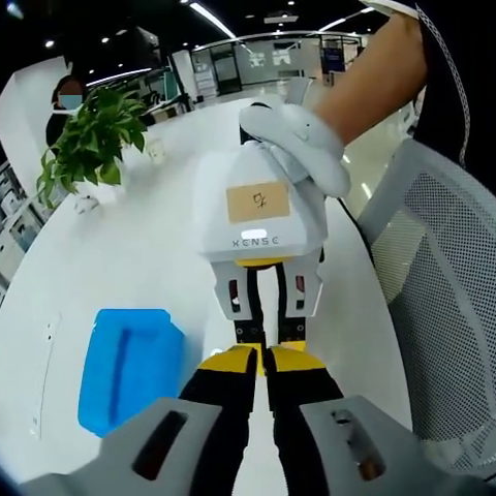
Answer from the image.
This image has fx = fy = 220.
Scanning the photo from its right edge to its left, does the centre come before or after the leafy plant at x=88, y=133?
Before
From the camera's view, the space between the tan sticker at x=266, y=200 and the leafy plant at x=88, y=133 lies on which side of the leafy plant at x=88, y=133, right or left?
Right
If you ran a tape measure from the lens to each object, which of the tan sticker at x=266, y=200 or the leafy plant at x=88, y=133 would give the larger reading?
The leafy plant
